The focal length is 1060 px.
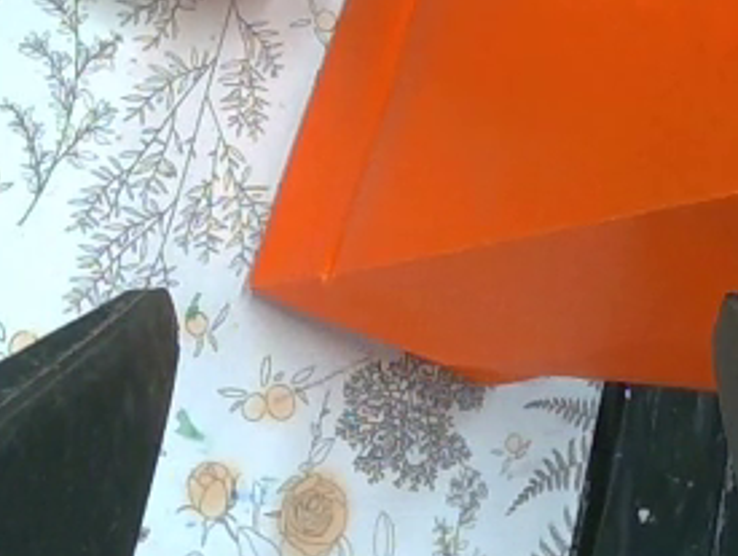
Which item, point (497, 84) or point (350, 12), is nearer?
point (497, 84)

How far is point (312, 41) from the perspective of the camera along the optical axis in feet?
1.369

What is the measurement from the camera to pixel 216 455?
0.383m

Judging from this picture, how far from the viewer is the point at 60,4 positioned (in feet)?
1.236

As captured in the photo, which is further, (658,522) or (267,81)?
(658,522)

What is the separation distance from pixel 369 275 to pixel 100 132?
122 mm

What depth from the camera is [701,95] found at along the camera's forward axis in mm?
214

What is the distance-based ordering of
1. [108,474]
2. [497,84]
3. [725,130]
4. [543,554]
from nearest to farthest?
[108,474], [725,130], [497,84], [543,554]

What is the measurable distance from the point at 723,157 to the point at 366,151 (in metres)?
0.160

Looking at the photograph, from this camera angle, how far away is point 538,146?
261 mm

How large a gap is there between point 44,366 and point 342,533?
29.6cm

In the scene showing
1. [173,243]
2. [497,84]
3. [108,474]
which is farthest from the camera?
[173,243]

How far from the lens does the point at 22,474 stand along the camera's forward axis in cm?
10.3

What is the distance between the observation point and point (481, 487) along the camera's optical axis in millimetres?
426

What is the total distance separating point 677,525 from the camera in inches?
18.43

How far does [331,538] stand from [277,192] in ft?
0.426

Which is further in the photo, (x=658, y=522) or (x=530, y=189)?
(x=658, y=522)

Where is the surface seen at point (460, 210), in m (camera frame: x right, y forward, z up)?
(0.025, 0.284, 0.018)

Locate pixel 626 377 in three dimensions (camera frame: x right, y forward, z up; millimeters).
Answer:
(81, 328, -31)

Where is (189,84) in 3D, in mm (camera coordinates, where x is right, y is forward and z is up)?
(-66, 394, 72)

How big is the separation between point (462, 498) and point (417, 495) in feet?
0.066

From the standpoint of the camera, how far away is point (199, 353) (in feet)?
1.262
